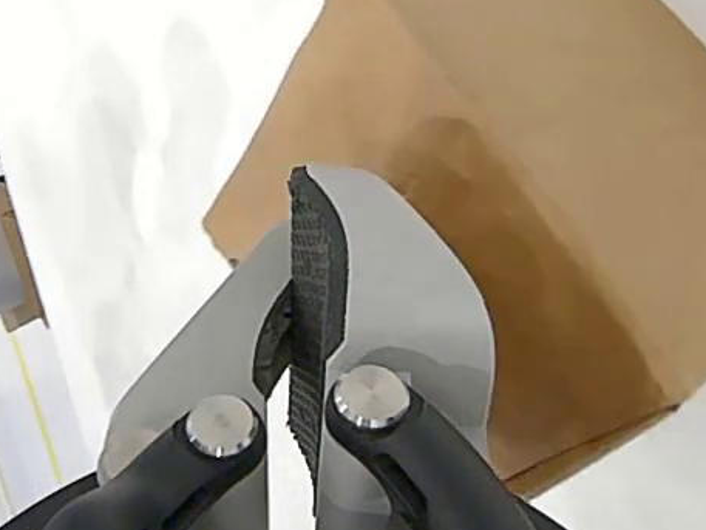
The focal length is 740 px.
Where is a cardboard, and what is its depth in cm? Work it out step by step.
Pixel: (627, 212)
Edges: (325, 3), (691, 390)
Size in pixels = sqrt((691 - 325)^2 + (390 - 3)^2) = 533 px
Actual size ≈ 8.6 cm
Distance = focal length * actual size / size in pixels = 740 * 8.6 / 533 = 11.9 cm
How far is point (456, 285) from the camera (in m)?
0.10
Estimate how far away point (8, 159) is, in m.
0.56
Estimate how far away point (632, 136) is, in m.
0.12
